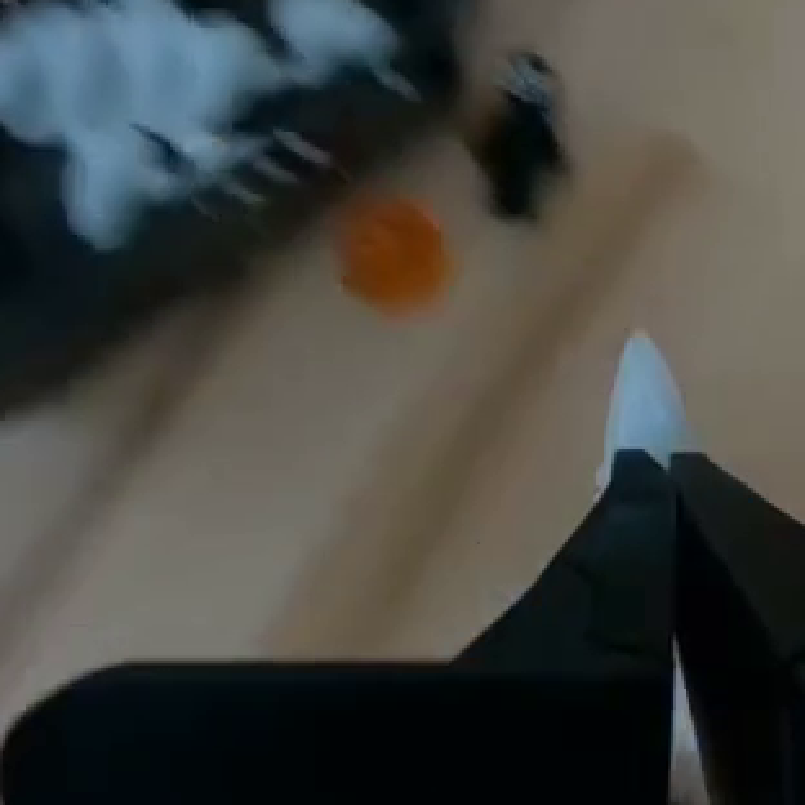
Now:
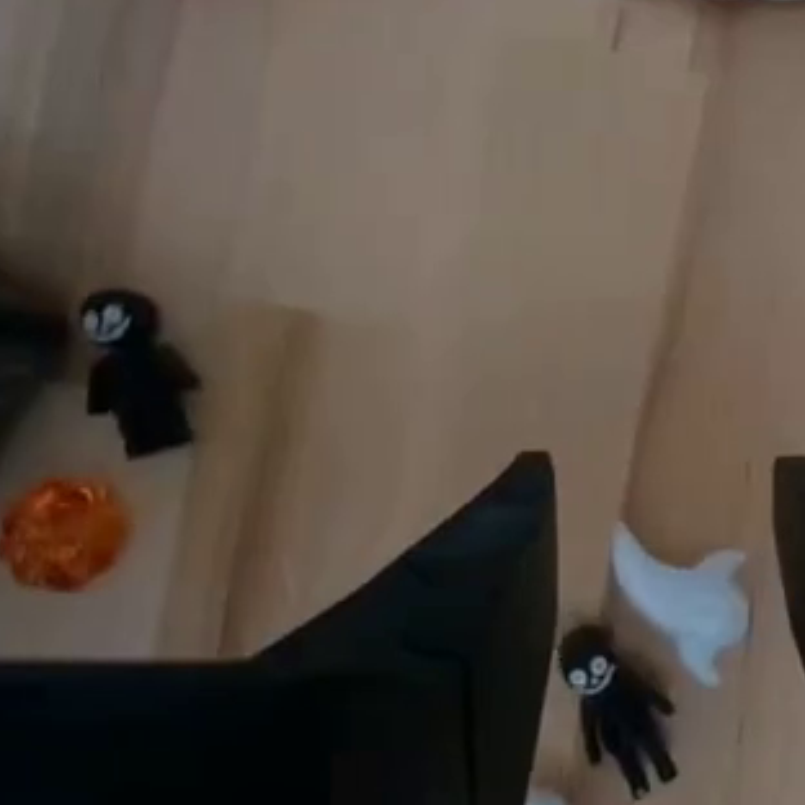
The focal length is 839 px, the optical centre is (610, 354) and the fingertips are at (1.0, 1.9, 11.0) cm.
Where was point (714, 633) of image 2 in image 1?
out of view
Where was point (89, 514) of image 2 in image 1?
[430, 245]
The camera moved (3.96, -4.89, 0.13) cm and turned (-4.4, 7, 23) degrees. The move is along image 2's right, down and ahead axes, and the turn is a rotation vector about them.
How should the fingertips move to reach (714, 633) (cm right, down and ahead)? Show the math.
Match in image 1: out of view, so can't triangulate
Depth ≈ 17.2 cm
Right of the camera = (x - centre x) * depth / focal length = (714 - 610) * 17.2 / 839 = 2.1 cm
Down from the camera = (y - centre y) * depth / focal length = (633 - 354) * 17.2 / 839 = 5.7 cm
From the fingertips = (right, down, depth) - fingertips = (2.1, 5.7, 17.2) - (1.0, 1.9, 11.0) = (1.1, 3.8, 6.2) cm
Between the fingers? no
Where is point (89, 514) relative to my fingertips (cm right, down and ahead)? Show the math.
Match in image 1: (430, 245)
Lens distortion: small
Corrected for the turn = (430, 245) rotated by (4.4, -7, -23) degrees = (276, 279)
Shift in y = 279 - 514 = -235 px
Pixels from centre = 279 - 354 = -75 px
Depth = (focal length * move down - pixels from centre * move ahead) / shift = (839 * (-4.89) - (-75) * 0.13) / (-235) = (-4102.71 - (-9.75)) / (-235) = -4092.96 / (-235) = 17.4 cm
Right of the camera ≈ -11.0 cm
Down from the camera ≈ 3.4 cm
From the fingertips = (right, down, depth) - fingertips = (-11.0, 3.4, 17.4) - (1.0, 1.9, 11.0) = (-12.0, 1.5, 6.4) cm
Between the fingers? no
